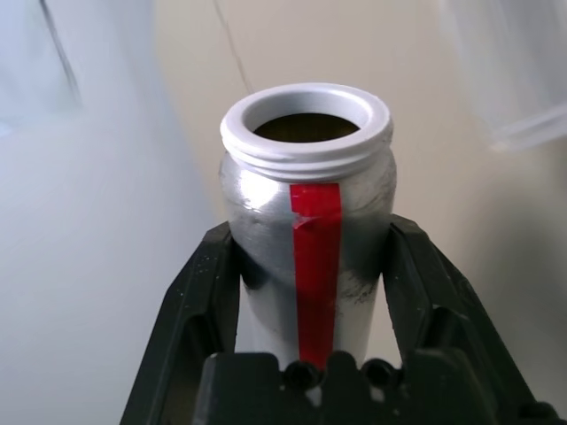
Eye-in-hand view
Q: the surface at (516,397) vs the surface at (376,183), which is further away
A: The surface at (376,183).
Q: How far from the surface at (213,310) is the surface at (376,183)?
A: 4.9 centimetres.
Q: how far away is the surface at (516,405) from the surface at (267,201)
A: 6.2 centimetres.
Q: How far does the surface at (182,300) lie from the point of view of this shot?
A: 8.3 centimetres.
